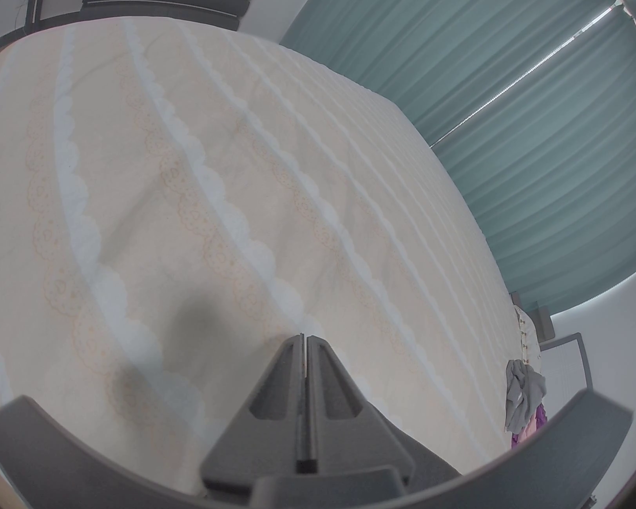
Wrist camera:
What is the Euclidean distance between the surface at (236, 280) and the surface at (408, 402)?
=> About 0.180 m
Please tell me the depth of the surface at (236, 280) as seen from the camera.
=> About 0.107 m
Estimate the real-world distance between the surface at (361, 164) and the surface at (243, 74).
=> About 0.197 m
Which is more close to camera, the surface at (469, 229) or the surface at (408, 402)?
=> The surface at (408, 402)
